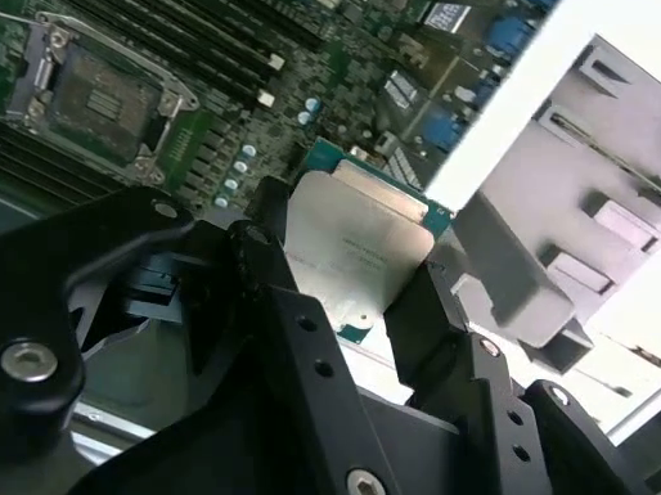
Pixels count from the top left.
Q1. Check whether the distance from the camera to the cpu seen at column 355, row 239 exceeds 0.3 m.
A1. No

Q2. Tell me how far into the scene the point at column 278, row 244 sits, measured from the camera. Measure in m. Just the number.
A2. 0.112

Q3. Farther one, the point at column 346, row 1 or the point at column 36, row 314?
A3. point at column 346, row 1

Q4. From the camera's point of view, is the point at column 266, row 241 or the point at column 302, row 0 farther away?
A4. point at column 302, row 0

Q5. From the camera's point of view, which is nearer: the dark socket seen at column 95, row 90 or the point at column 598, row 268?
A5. dark socket seen at column 95, row 90

